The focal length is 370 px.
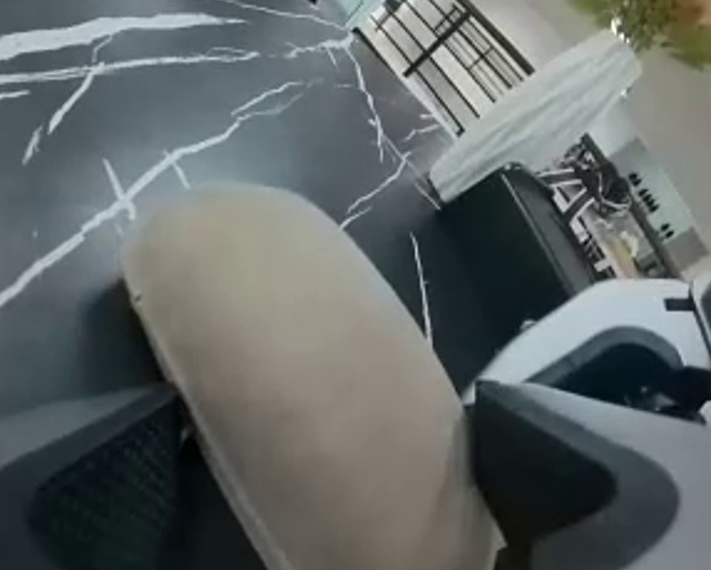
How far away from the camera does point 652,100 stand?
3.612 m

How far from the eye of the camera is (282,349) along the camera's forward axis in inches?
3.39

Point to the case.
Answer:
(294, 424)

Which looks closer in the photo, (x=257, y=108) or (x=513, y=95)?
(x=257, y=108)

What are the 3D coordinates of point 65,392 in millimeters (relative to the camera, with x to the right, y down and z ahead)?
(-81, 34, 90)

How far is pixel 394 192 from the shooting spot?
289 millimetres

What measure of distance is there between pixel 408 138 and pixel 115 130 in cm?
30.9

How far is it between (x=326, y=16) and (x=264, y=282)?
1.590 feet

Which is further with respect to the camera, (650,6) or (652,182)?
(652,182)

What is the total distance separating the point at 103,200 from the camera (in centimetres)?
12.0

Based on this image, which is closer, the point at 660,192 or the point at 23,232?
the point at 23,232

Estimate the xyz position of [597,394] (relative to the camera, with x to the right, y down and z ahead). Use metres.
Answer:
(0.102, 0.049, 0.148)

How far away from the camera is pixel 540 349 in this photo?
148 millimetres

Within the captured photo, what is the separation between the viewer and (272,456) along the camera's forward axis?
0.275 feet

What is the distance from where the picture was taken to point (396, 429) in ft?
0.288

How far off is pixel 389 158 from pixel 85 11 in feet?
0.841

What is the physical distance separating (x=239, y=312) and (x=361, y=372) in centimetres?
3.2

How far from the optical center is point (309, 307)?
0.092 meters
